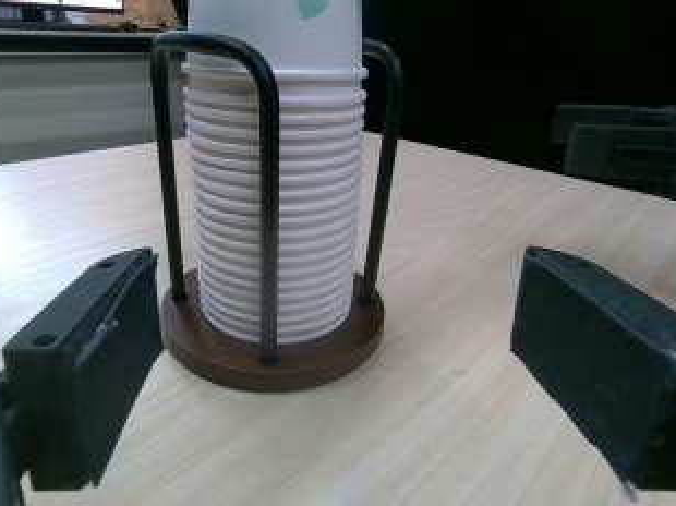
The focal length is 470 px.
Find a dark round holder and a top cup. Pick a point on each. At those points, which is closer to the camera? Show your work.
Dark round holder: at (249, 367), depth: about 18.8 cm
Top cup: at (295, 20), depth: about 15.3 cm
Compare the depths: 15.3 < 18.8
Closer to the camera: top cup
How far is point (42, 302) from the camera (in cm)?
24.0
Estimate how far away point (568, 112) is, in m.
0.288
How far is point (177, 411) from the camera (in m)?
0.179
